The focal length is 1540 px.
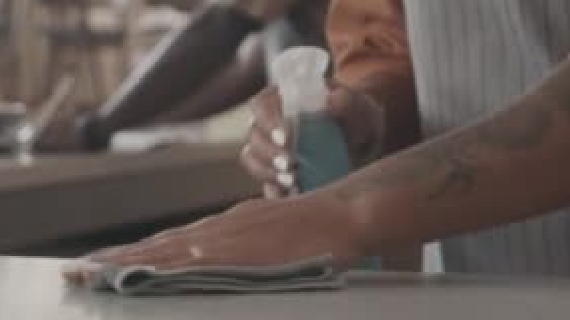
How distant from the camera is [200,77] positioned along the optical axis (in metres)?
2.47

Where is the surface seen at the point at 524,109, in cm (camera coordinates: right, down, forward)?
(16, -3, 100)

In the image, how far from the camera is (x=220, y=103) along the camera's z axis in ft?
8.94

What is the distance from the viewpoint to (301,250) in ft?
2.98

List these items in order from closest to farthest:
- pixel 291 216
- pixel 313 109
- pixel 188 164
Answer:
pixel 291 216
pixel 313 109
pixel 188 164

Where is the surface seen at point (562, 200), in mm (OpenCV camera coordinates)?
(181, 26, 1001)

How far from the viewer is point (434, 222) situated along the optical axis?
37.8 inches

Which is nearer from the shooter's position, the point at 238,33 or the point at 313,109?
the point at 313,109

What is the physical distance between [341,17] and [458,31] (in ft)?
0.69

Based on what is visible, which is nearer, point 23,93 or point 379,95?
point 379,95

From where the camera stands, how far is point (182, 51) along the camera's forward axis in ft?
7.95

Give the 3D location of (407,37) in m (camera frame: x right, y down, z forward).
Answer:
(0.11, -0.11, 1.41)

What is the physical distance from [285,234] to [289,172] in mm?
246

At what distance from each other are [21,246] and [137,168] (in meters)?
0.30

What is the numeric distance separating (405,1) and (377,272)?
1.43ft

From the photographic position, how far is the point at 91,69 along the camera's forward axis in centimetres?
796

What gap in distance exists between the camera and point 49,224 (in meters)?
2.03

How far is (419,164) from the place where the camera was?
97 cm

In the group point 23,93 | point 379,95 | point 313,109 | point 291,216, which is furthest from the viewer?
point 23,93

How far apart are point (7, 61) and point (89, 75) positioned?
1.41ft

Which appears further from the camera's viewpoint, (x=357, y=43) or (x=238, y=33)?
(x=238, y=33)

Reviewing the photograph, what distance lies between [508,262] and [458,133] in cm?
28

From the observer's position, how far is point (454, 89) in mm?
1291
